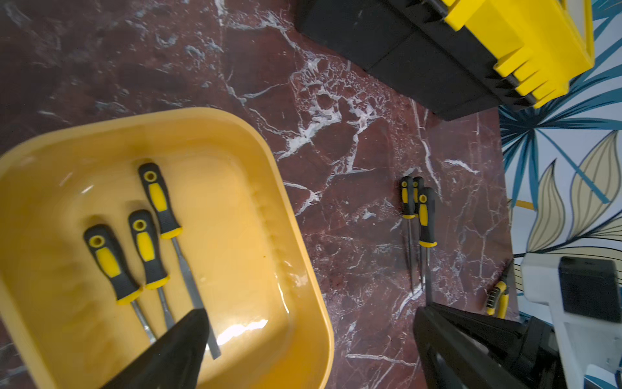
In this image, the depth of pixel column 431, row 321 is roughly 8 cm.
The distance between the lens and pixel column 441, row 277 is 39 cm.
From the viewpoint of this photo, pixel column 337, row 181 is 29 cm away.
The direct distance between pixel column 375, row 343 and pixel column 76, row 230 works out to 35 cm.
In this image, the depth of pixel column 438, row 373 is roughly 8 cm.
